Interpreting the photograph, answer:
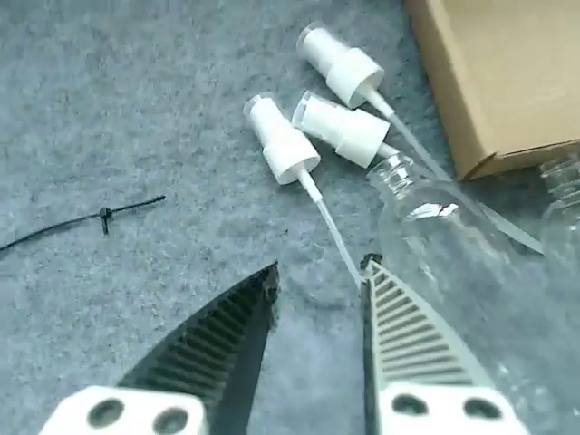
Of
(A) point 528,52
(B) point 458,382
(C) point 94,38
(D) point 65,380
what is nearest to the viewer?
(B) point 458,382

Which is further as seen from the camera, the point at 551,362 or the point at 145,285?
the point at 145,285

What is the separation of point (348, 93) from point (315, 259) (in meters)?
0.078

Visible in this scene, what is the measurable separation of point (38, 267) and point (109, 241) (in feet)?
0.144

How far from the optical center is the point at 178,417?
75mm

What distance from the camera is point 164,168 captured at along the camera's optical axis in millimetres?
217

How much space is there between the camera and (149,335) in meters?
0.207

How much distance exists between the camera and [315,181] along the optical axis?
7.93 inches

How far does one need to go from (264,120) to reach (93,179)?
0.338ft

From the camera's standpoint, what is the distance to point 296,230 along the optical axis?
19.9cm

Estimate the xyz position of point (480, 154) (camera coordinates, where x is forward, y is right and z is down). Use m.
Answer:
(0.150, 0.070, -0.023)

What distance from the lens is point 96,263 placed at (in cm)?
21.8

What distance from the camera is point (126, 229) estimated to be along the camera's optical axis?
0.217m

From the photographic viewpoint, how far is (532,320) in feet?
0.564

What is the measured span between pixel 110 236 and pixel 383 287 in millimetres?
155

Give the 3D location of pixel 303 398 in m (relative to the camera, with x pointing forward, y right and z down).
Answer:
(0.189, 0.006, 0.083)

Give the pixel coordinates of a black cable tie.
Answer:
[106,214]

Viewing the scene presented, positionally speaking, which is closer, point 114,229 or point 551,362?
point 551,362
